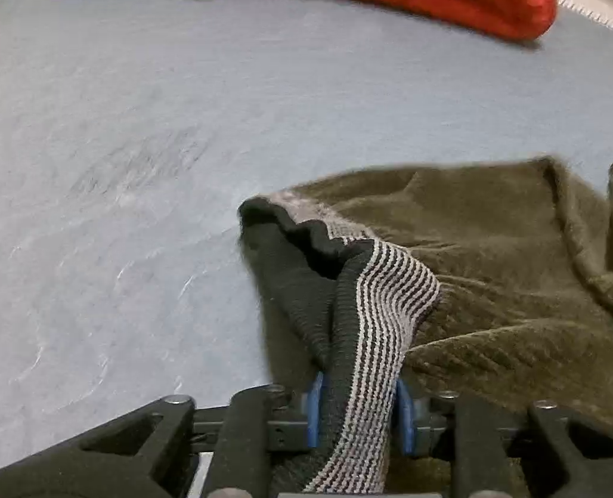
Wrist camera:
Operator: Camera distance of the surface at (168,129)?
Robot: about 43.9cm
